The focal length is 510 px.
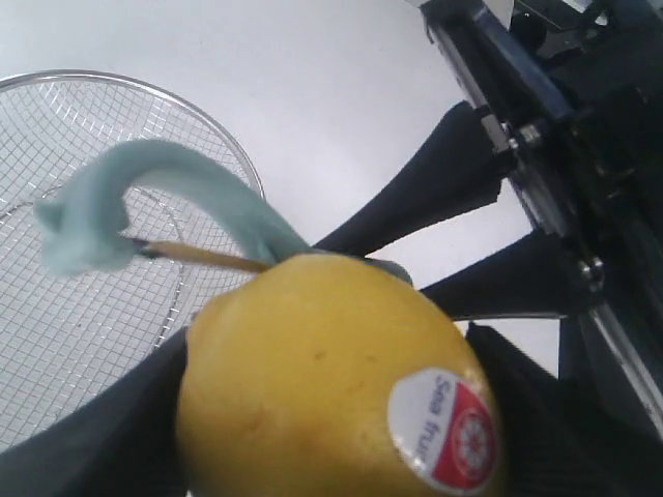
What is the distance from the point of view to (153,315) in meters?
0.328

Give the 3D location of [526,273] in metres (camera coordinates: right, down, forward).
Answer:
(0.058, 0.014, 0.150)

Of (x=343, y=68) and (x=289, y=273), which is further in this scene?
(x=343, y=68)

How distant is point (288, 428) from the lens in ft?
0.244

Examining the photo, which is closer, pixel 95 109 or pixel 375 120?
pixel 95 109

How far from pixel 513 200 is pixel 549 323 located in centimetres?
14.1

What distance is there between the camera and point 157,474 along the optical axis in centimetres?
8.6

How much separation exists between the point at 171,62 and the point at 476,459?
1.508 ft

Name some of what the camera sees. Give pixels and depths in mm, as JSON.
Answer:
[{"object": "lemon", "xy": [332, 383], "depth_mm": 77}]

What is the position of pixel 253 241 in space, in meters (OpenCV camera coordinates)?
(-0.022, 0.005, 0.147)

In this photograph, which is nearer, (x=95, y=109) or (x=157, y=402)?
(x=157, y=402)

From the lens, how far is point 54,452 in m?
0.069

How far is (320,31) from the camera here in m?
0.581

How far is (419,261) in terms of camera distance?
1.509ft

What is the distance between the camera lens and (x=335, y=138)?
19.66 inches

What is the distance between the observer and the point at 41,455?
0.068 m

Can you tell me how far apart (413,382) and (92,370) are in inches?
10.87

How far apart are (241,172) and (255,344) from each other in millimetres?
273
